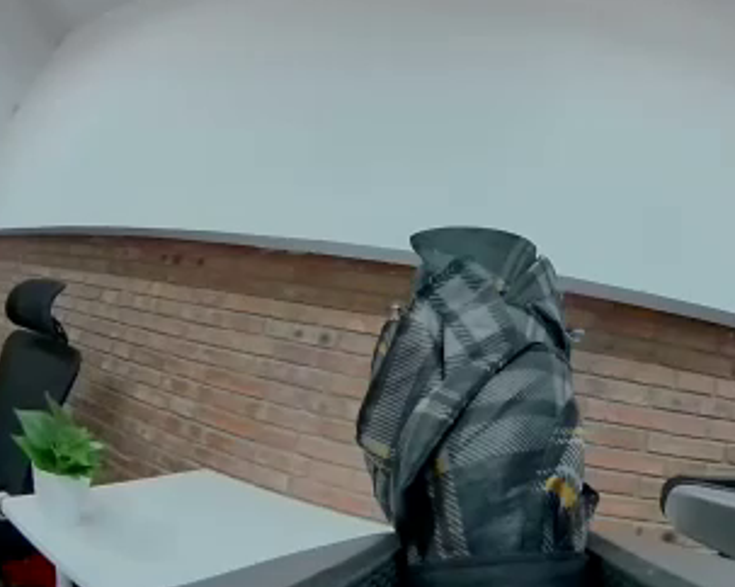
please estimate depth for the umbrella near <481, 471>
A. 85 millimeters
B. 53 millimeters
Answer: A
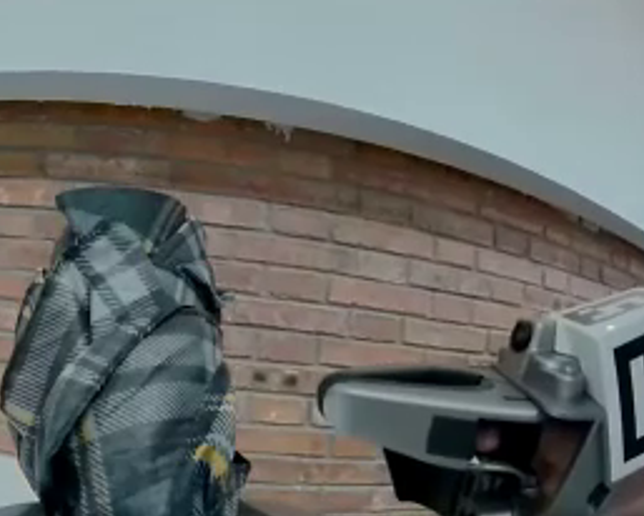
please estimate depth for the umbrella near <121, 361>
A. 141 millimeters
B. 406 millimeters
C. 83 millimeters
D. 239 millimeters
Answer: C
